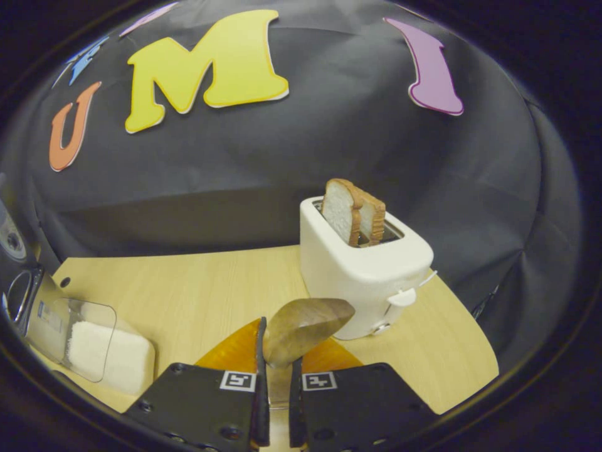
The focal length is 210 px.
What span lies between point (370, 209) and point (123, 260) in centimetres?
62.1

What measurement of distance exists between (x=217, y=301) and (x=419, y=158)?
19.92 inches

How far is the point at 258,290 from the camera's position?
361 mm

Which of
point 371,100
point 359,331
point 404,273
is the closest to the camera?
point 404,273

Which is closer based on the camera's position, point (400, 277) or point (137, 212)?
point (400, 277)

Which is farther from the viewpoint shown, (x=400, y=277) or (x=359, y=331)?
(x=359, y=331)

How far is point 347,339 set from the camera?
0.863 feet

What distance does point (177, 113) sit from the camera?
11.17 inches

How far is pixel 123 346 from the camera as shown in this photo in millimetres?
173

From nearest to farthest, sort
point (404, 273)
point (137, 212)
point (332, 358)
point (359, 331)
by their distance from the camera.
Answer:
point (332, 358) → point (404, 273) → point (359, 331) → point (137, 212)

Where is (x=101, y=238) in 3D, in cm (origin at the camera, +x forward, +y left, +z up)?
(40.8, 60.6, -2.2)

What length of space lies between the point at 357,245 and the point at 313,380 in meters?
0.219

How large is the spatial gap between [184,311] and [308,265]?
0.247 m

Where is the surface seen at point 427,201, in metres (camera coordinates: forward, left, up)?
(0.433, -0.310, 0.073)

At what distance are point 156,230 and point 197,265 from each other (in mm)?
147

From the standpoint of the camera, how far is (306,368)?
0.253 feet

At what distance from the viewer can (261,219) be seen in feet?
1.373

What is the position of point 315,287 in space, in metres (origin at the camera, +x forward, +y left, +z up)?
(0.304, -0.025, -0.105)

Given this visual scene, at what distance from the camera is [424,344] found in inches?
9.41

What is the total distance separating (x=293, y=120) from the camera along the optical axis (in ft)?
0.995

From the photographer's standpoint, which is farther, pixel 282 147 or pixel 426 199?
pixel 426 199

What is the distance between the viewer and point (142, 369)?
150 millimetres

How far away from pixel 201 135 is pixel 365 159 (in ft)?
0.973
